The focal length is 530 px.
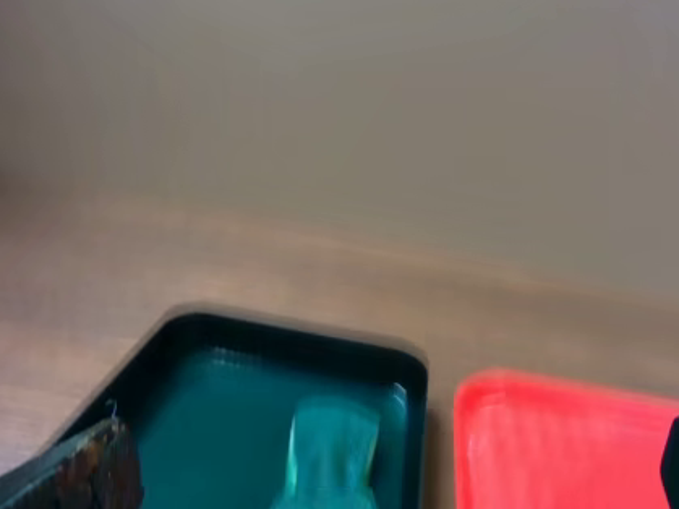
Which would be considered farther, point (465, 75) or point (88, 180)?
point (88, 180)

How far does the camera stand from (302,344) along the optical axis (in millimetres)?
384

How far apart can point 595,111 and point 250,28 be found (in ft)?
1.204

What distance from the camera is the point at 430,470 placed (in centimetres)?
32.8

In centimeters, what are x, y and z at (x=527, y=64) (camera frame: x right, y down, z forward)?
(19.1, -19.3, 51.5)

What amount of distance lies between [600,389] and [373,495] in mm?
245

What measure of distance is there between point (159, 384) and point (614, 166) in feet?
1.599

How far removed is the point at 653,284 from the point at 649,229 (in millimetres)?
73

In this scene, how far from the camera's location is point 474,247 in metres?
0.608

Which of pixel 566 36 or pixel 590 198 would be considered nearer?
pixel 566 36

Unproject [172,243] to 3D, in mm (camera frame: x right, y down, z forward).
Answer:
(-171, -11, 570)

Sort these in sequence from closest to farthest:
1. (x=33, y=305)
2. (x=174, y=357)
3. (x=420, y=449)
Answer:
1. (x=420, y=449)
2. (x=174, y=357)
3. (x=33, y=305)

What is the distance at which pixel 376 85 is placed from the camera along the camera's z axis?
1.818ft

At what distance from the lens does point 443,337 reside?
46.6cm

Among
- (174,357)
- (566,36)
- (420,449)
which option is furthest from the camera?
(566,36)

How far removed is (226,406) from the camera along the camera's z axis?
1.178 ft

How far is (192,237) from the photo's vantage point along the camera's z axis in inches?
23.13

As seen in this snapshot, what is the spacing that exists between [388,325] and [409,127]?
0.729ft

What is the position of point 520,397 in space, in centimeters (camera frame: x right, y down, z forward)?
(13.9, 11.0, 38.7)

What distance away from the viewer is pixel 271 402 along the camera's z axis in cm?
36.6

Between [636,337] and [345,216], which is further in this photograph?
[345,216]

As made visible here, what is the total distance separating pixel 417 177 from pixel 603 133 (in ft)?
0.670

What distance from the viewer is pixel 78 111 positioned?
62.9 cm
